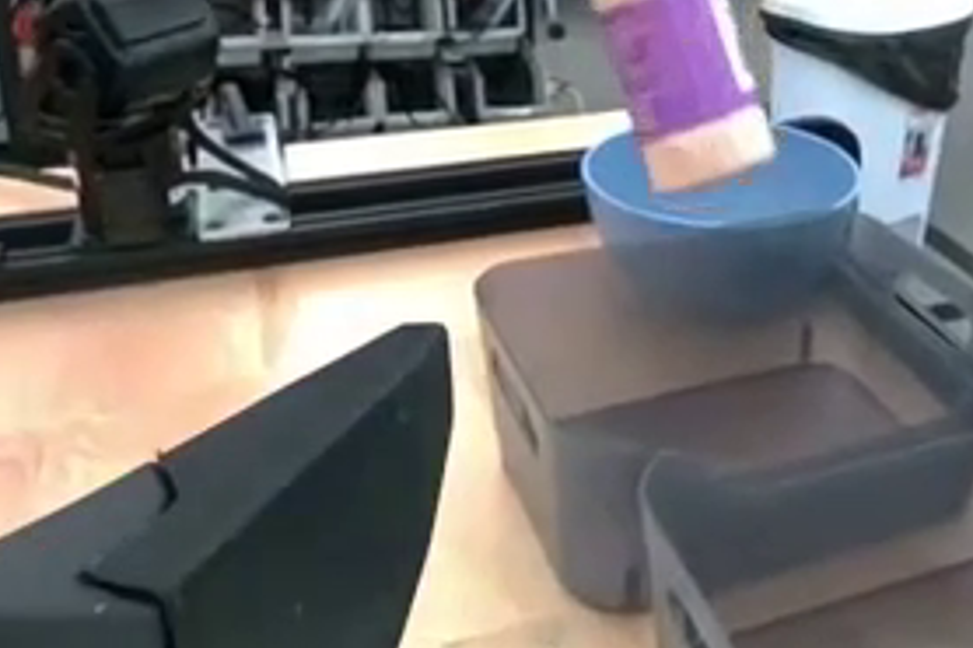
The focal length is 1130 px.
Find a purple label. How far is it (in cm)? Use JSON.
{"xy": [673, 36], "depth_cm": 38.4}
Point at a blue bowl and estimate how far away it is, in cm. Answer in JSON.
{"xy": [729, 250], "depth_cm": 53.9}
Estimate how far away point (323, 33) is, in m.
2.199
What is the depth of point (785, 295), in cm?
55.9
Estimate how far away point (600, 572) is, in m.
0.399
